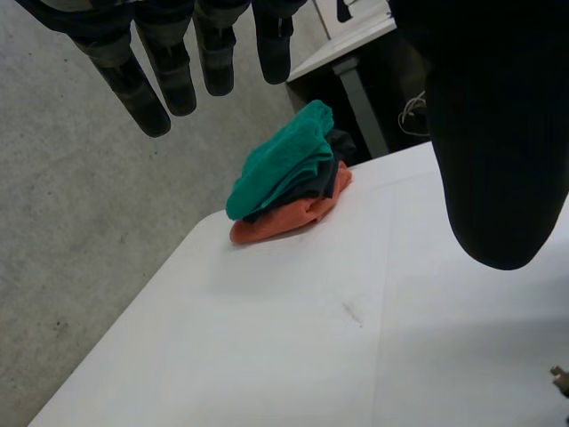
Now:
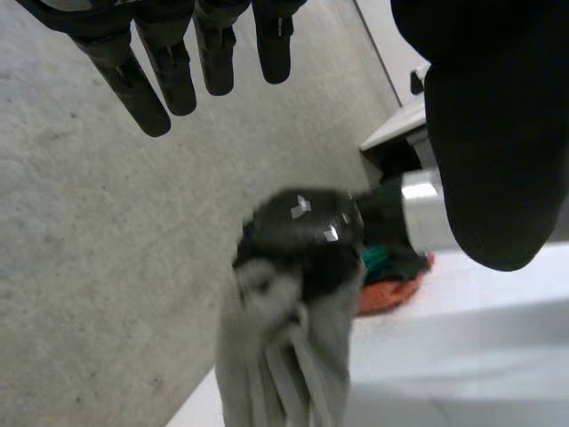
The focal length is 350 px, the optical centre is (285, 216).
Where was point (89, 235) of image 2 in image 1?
out of view
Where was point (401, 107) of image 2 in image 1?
[329, 39]
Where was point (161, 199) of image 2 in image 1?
[46, 123]
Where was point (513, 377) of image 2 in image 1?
[415, 273]
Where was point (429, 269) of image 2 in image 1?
[347, 187]
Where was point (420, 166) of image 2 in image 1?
[347, 97]
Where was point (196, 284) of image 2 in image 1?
[102, 219]
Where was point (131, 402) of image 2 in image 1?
[28, 349]
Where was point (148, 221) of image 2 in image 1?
[31, 148]
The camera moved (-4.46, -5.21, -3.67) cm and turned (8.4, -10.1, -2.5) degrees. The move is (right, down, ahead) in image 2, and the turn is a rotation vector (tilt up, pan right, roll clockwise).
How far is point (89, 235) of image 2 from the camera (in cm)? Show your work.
In image 1: out of view, so can't triangulate
Depth ≈ 63.2 cm
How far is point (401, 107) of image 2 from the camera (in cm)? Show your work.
In image 1: (329, 39)
Lens distortion: small
With the camera's turn undone = (329, 39) rotated by (-8.4, 10.1, 2.5) degrees = (396, 97)
Disparity in y = 97 − 107 = -10 px
Pixels from centre = 97 − 216 = -119 px
Depth = (focal length × move down − pixels from centre × move ahead) ÷ disparity = (350 × (-5.21) − (-119) × (-3.67)) ÷ (-10) = (-1823.5 − 436.73) ÷ (-10) = -2260.23 ÷ (-10) = 226.0 cm
